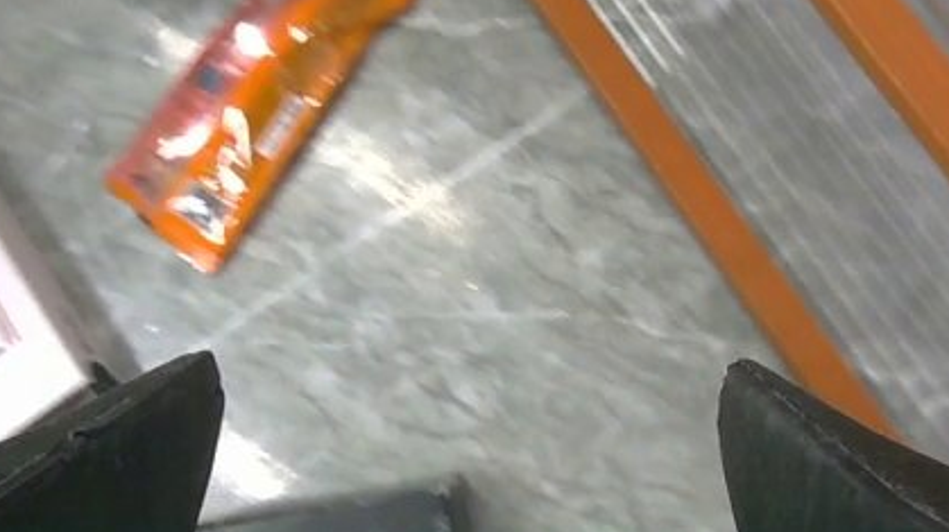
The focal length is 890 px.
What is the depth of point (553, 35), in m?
0.439
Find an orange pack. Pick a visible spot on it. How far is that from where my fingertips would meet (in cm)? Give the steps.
Where the fingertips would meet: pixel (463, 377), depth ≈ 14.9 cm
Orange pack: pixel (223, 134), depth ≈ 42.6 cm
Ahead = object depth - fingertip depth = 42.6 - 14.9 = 27.7 cm
Right of the fingertips ≈ -12.5 cm
Down from the fingertips ≈ -8.2 cm
Straight-line distance = √(ahead² + right² + down²) = √(27.7² + (-12.5)² + (-8.2)²) = 31.5 cm
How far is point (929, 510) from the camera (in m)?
0.083
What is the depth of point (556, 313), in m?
0.420
